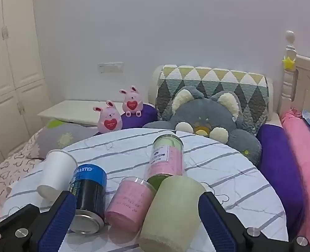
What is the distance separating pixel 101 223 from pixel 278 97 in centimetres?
122.1

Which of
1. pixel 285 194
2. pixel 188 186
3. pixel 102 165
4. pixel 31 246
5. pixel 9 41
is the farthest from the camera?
pixel 9 41

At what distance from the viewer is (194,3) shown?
100.7 centimetres

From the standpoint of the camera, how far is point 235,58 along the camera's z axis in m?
1.070

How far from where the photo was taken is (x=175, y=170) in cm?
30.3

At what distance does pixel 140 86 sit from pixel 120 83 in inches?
7.67

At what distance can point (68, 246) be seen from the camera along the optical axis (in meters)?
0.223

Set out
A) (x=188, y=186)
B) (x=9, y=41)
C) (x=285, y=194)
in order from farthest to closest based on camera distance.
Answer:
(x=9, y=41) → (x=285, y=194) → (x=188, y=186)

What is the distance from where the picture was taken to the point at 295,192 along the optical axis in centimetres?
46.7

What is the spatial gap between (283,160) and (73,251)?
29.32 inches

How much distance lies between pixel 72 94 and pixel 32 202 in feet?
5.504

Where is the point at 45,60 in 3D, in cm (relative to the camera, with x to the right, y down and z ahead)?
(-116.8, -74.7, 175.2)

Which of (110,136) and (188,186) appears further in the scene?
(110,136)

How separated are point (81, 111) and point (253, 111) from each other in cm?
124.3

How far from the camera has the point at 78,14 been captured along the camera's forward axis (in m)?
1.361

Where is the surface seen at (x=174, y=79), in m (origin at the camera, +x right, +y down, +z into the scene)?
(0.116, -0.280, 1.124)

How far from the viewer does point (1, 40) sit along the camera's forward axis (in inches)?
49.76

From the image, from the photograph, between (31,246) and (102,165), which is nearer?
(31,246)

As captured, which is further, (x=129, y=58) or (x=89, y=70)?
(x=89, y=70)

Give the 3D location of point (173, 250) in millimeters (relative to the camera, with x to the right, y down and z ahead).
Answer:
(25, 140, 184)

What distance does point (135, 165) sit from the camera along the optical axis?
0.414m

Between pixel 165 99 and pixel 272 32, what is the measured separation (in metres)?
0.807

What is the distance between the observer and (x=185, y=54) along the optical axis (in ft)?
3.926
